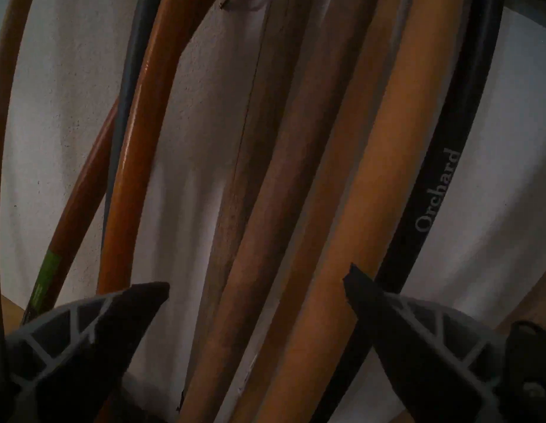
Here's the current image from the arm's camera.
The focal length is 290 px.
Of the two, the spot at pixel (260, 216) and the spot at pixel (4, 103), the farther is the spot at pixel (4, 103).
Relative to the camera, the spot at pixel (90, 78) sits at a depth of 0.308m.
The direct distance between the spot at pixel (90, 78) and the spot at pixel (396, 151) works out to 0.350m.
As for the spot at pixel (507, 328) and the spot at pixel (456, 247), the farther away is the spot at pixel (456, 247).
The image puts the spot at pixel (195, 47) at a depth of 0.279m.
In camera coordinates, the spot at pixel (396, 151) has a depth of 0.144m.
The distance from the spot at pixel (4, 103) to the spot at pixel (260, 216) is 0.284m.
